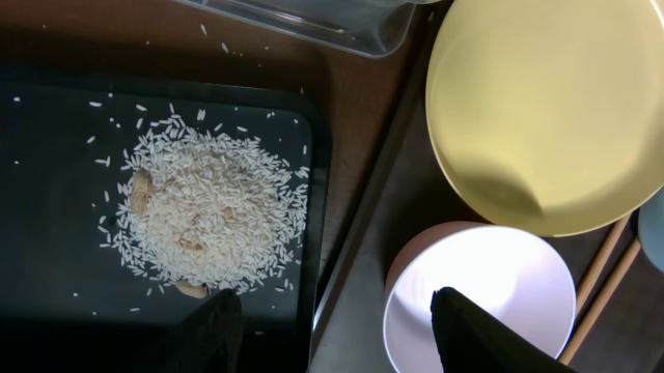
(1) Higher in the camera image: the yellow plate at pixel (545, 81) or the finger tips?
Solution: In the camera image, the yellow plate at pixel (545, 81) appears higher than the finger tips.
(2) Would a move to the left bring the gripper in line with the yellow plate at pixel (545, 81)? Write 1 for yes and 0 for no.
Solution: 0
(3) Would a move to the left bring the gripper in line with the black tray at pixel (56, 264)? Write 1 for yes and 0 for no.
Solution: 1
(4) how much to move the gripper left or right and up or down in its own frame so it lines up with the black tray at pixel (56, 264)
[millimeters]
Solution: Shift 185mm to the left and 72mm down.
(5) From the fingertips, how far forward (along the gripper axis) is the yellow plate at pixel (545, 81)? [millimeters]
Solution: About 159mm, forward only.
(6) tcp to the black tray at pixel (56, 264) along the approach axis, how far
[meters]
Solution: Around 0.106m to go.
